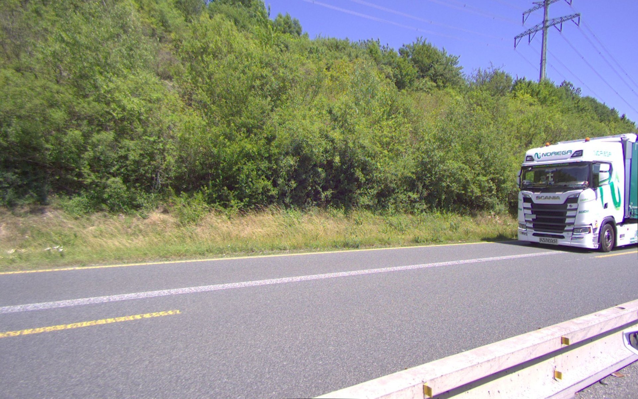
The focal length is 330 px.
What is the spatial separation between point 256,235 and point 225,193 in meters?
2.47

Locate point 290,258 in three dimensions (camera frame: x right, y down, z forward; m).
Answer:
(-0.78, 1.36, 8.16)

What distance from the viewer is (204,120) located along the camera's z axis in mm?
12412

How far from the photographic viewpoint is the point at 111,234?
9.23 metres

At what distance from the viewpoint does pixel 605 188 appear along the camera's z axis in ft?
38.0

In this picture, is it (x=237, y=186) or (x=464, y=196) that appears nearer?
(x=237, y=186)

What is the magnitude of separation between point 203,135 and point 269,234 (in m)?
3.90

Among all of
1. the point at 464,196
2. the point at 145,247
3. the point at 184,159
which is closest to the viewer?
the point at 145,247

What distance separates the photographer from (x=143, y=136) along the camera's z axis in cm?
1068

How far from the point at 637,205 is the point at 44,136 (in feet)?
69.0

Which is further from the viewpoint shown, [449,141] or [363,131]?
[449,141]

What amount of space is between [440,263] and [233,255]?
5172 millimetres

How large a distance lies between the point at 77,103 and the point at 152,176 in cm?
344

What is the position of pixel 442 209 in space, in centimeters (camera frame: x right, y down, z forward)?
(661, 42, 1786)

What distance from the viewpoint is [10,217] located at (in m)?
8.98

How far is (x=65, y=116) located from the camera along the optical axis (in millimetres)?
10751

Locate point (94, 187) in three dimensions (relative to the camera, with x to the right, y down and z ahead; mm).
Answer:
(-7195, -429, 10360)

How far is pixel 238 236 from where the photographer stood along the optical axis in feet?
34.4

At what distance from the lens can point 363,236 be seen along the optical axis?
37.9 ft

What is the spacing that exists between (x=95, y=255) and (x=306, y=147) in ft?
26.4

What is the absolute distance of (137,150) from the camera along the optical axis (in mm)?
10335

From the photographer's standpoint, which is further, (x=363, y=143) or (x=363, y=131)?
(x=363, y=131)

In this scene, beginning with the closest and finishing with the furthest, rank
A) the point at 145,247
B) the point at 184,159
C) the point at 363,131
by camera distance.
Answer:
the point at 145,247, the point at 184,159, the point at 363,131
